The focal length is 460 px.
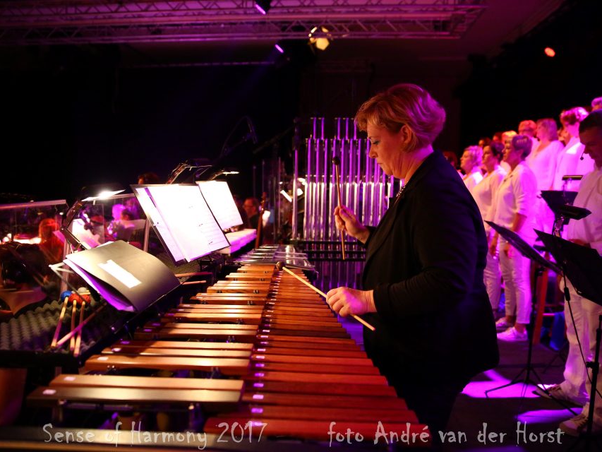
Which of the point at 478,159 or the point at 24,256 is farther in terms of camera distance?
the point at 478,159

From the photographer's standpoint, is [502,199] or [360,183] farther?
[360,183]

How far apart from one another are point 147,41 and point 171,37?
496mm

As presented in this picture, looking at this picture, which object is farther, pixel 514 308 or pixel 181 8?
pixel 181 8

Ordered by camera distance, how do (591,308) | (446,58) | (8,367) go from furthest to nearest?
(446,58) → (591,308) → (8,367)

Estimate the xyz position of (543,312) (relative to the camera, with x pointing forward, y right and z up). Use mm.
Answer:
(5181, 2718, -971)

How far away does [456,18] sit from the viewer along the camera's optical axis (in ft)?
24.2

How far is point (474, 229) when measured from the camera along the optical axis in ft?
5.11

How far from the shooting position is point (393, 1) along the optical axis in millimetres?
7297

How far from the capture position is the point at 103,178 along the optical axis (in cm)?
1117

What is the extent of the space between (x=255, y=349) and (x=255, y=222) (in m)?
6.26

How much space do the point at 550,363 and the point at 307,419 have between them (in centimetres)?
390

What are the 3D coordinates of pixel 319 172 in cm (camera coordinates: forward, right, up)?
(651, 26, 75)

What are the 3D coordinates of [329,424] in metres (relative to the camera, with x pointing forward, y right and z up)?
(1.24, 0.08, -0.53)

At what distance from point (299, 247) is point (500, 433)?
3.33m

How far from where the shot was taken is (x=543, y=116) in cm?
688

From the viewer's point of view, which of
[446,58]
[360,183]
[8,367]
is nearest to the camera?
[8,367]

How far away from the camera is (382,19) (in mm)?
7536

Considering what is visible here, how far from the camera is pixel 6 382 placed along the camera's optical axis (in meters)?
1.71

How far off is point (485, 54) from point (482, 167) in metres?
4.20

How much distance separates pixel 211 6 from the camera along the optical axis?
791cm

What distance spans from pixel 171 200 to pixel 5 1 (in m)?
7.41

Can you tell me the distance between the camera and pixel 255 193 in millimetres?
10592
